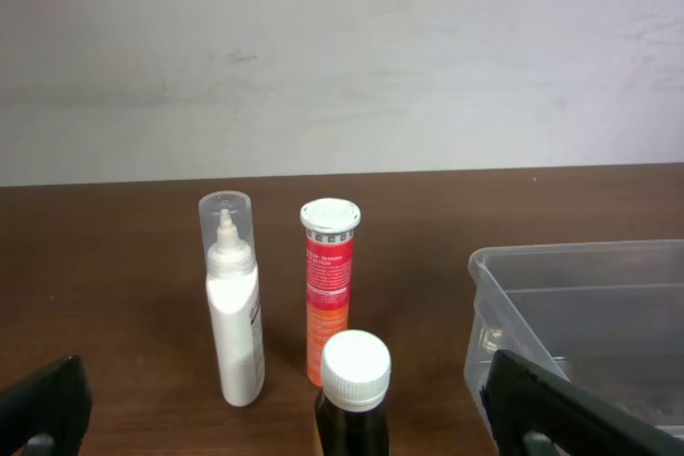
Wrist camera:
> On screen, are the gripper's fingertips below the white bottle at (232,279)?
yes
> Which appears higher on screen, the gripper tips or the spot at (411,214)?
the spot at (411,214)
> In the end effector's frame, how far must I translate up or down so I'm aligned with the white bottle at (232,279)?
6 centimeters down
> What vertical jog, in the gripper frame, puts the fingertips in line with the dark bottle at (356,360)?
6 centimeters down
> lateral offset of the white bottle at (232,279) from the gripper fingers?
3 centimeters to the left
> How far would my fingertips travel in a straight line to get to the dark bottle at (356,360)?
9 centimeters
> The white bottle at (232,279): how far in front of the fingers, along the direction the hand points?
13 centimeters
